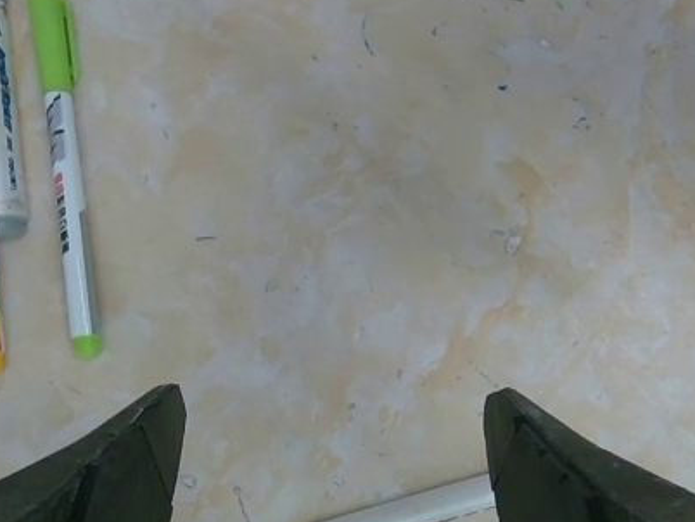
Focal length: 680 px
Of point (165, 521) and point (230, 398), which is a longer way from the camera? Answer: Point (230, 398), it's more distant.
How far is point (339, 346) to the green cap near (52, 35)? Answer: 0.160 meters or so.
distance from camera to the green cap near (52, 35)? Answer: Estimated at 0.259 meters.
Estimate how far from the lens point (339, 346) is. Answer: Its depth is about 0.258 meters.
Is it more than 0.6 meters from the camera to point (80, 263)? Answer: no
